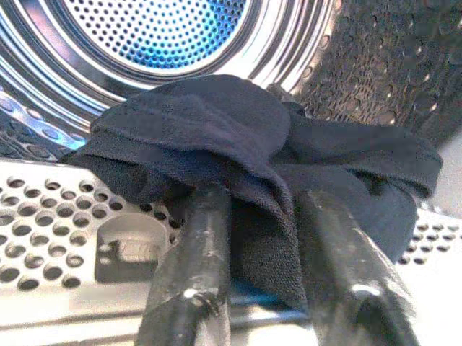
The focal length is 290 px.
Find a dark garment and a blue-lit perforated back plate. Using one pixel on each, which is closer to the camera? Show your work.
Dark garment: pixel (186, 133), depth: about 10.1 cm
Blue-lit perforated back plate: pixel (159, 34), depth: about 54.7 cm
Comparison: 10.1 < 54.7
Closer to the camera: dark garment
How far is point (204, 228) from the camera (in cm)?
6.7
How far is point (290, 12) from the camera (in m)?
0.53
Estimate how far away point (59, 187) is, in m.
0.12
